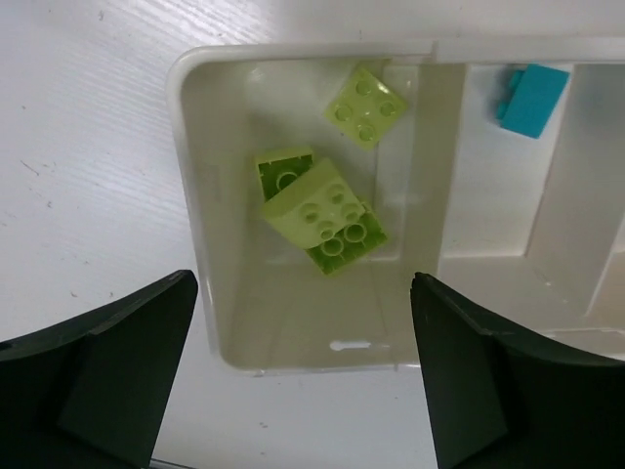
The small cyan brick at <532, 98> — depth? 18.5 centimetres
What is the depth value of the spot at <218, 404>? 32.5 centimetres
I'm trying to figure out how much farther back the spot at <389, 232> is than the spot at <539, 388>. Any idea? 18.9 centimetres
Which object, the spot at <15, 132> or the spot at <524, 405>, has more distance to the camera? the spot at <15, 132>
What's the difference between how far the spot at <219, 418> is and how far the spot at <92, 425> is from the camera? 25.2 centimetres
